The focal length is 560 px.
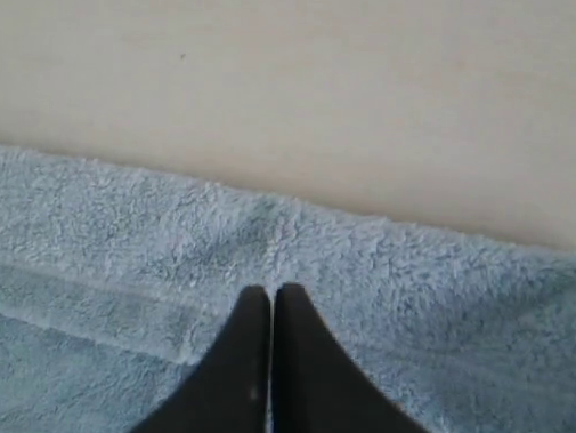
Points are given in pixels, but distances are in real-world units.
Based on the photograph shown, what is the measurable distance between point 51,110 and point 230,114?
0.078 metres

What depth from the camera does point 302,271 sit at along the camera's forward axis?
19.3 cm

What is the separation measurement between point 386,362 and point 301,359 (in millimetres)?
104

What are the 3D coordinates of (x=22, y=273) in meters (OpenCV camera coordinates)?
(-0.107, 0.023, 0.227)

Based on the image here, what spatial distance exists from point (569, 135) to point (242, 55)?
0.382 ft

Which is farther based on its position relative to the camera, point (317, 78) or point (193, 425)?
point (317, 78)

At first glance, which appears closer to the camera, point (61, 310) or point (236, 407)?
point (236, 407)

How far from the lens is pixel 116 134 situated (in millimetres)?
220

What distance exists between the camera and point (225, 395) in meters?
0.077

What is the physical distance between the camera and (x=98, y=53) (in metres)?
0.226

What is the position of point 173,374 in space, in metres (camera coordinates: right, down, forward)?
(-0.041, 0.057, 0.209)

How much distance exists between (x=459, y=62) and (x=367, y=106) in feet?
0.111

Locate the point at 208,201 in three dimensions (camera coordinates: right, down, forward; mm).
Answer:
(-30, -6, 208)

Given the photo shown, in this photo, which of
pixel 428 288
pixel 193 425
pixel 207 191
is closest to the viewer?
pixel 193 425

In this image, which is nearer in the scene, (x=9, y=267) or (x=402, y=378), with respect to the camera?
(x=402, y=378)

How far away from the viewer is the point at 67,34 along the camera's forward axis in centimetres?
23.0

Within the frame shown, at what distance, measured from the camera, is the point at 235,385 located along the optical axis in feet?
0.263

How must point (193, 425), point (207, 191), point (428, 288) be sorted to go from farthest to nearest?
1. point (207, 191)
2. point (428, 288)
3. point (193, 425)

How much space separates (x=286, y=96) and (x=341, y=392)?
143 mm

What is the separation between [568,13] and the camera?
18.3 centimetres

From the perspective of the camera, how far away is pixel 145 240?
21.4 centimetres

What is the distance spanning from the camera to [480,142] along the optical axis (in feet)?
0.617

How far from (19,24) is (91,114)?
57mm
